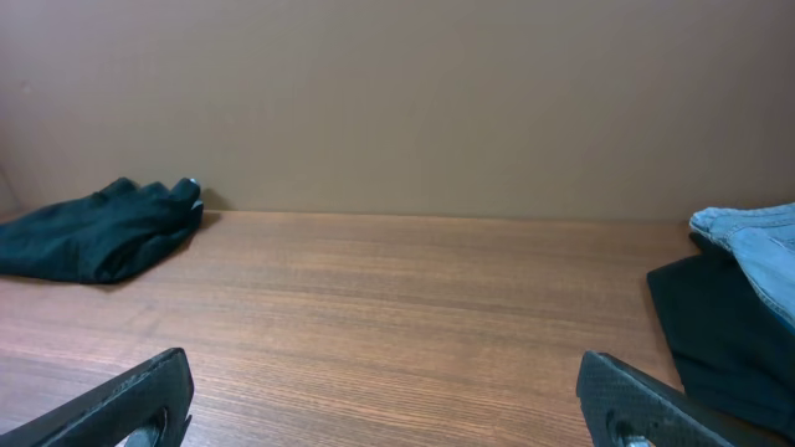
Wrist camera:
Question: The black garment at x=729, y=340 right of the gripper? Answer yes or no.
Answer: Yes.

Question: What is the remaining forward travel for the fingers to reach the black garment at x=729, y=340?
Answer: Around 7.5 in forward.

